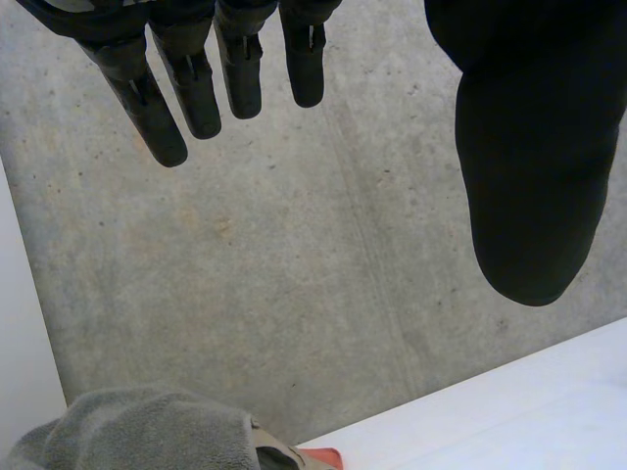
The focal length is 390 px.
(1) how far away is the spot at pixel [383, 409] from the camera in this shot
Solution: 703 mm
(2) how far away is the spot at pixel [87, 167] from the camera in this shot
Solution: 661 mm
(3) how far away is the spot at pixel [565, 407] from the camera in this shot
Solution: 534 mm
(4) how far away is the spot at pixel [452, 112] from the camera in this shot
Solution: 775 mm
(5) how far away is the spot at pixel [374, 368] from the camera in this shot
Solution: 708 mm
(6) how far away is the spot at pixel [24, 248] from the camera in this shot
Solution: 621 mm
